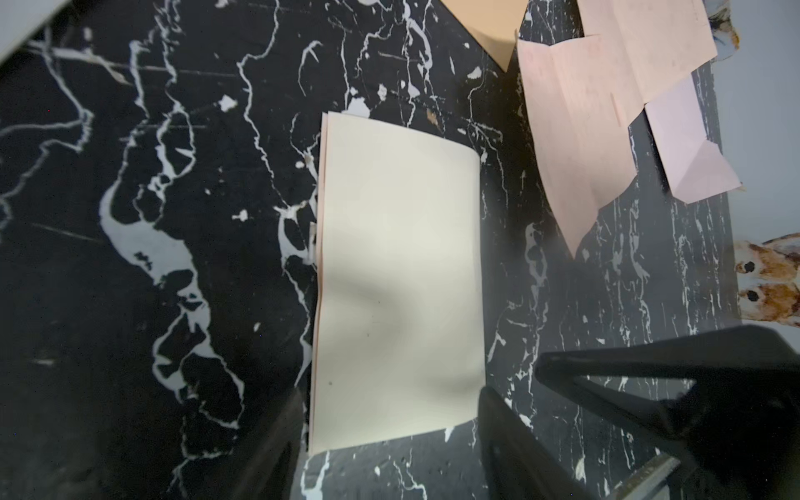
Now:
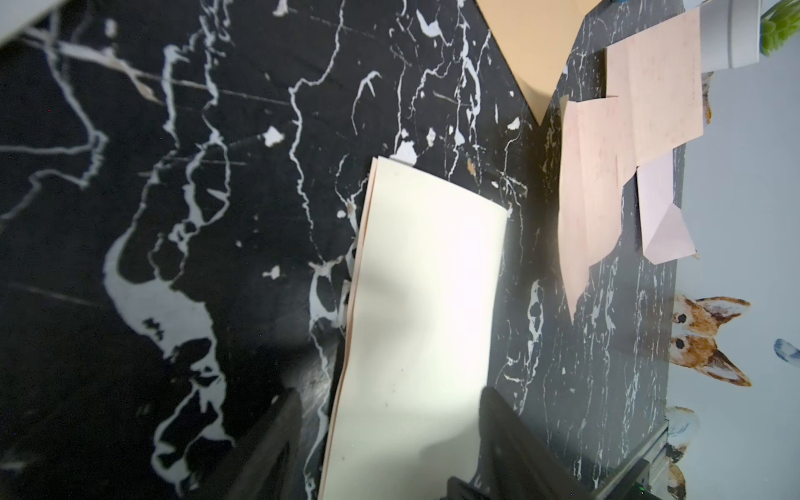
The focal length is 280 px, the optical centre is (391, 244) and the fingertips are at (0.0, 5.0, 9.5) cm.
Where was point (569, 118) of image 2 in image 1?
[538, 59]
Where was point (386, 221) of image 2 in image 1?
[344, 168]
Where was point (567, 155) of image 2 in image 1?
[538, 93]
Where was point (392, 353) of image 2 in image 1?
[367, 290]
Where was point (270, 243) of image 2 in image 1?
[236, 190]
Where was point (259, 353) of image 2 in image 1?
[237, 284]
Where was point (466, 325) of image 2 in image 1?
[450, 266]
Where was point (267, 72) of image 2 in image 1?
[216, 52]
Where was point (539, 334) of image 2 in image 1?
[544, 278]
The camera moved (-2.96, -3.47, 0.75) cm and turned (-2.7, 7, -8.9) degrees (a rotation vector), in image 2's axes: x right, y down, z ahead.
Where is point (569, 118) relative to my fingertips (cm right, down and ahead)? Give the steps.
Same point in image 1: (538, 59)
Lens distortion: small, but non-square pixels can throw off triangulation
Depth ≈ 20.9 cm
Right of the camera ≈ 13.4 cm
Down from the camera ≈ -8.8 cm
From the fingertips = (right, down, depth) - fingertips = (13.4, -8.8, 20.9) - (0.0, 5.0, 9.5) = (13.4, -13.8, 11.4) cm
Would the fingertips close on that exact spot? no
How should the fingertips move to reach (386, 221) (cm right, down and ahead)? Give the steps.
Same point in image 1: (344, 168)
Lens distortion: small
With the camera's turn undone = (344, 168) rotated by (2.7, -7, 8.9) degrees = (321, 142)
Shift in y = 142 - 221 = -79 px
Pixels from centre = 142 - 244 = -102 px
Depth = (focal length × move down - pixels from centre × move ahead) / shift = (280 × (-3.47) - (-102) × 0.75) / (-79) = (-971.6 - (-76.5)) / (-79) = -895.1 / (-79) = 11.3 cm
Right of the camera = (x - centre x) × depth / focal length = (386 - 391) × 11.3 / 280 = -0.2 cm
Down from the camera = (y - centre y) × depth / focal length = (221 - 244) × 11.3 / 280 = -0.9 cm
From the fingertips = (right, down, depth) - fingertips = (-0.2, -0.9, 11.3) - (0.0, 5.0, 9.5) = (-0.2, -5.9, 1.8) cm
Would the fingertips close on that exact spot? no
